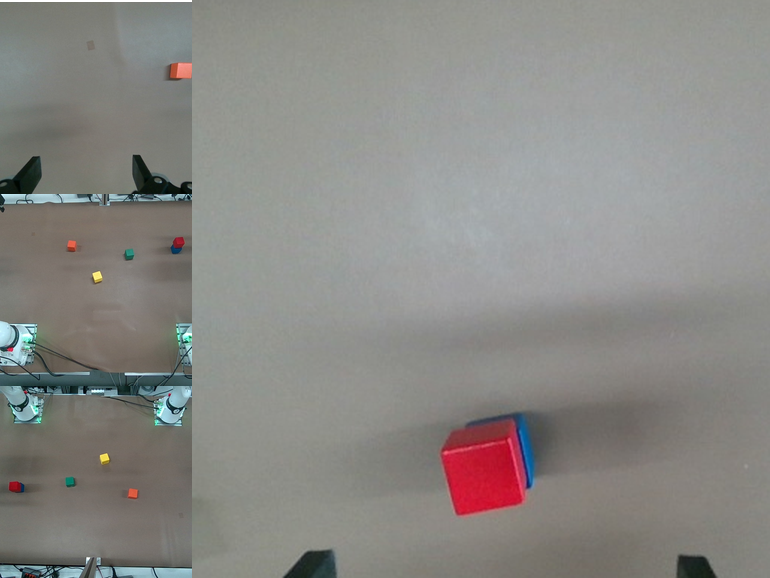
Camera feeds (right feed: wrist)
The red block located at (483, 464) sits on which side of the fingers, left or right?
left
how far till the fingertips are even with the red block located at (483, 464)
roughly 22.7 cm
